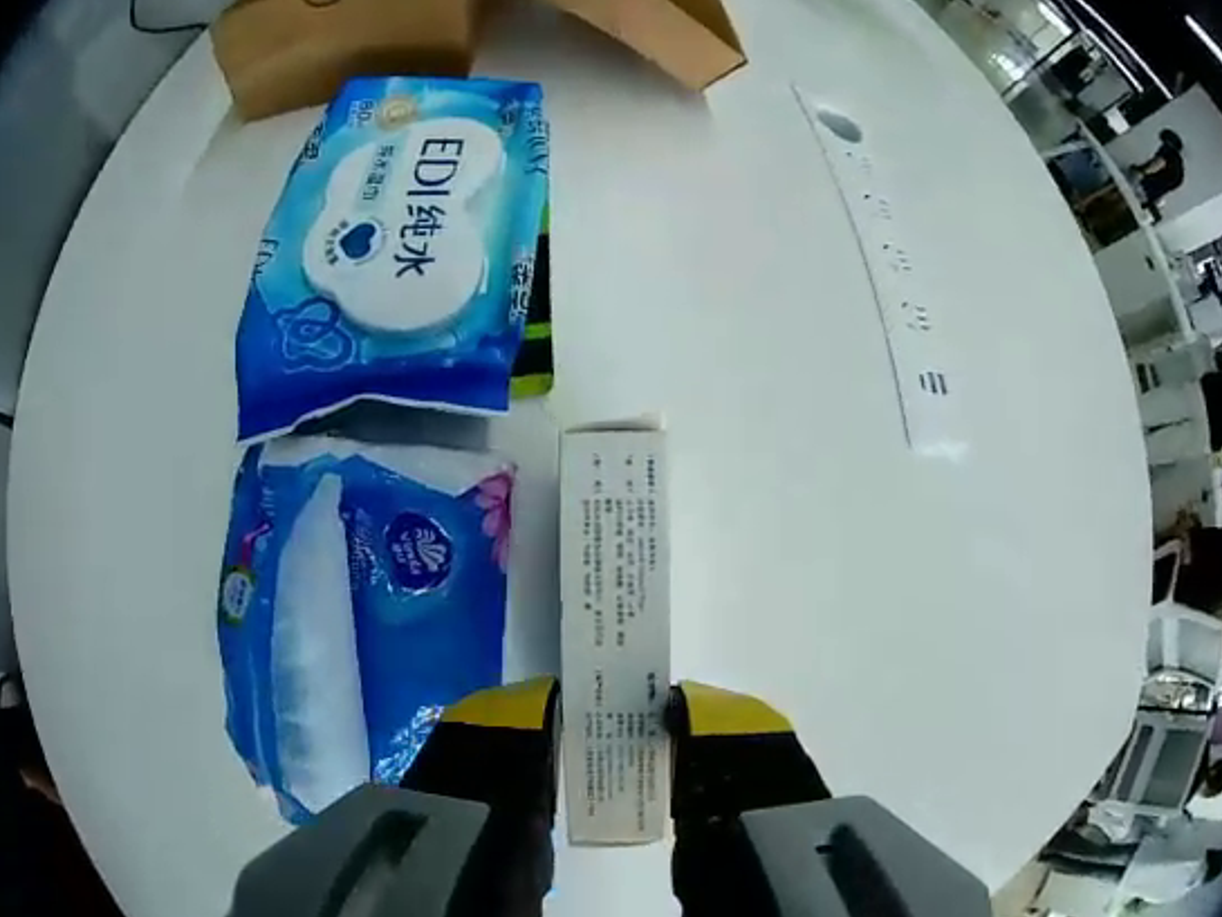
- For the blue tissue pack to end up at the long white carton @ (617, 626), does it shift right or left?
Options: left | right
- right
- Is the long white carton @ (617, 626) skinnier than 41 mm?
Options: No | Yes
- Yes
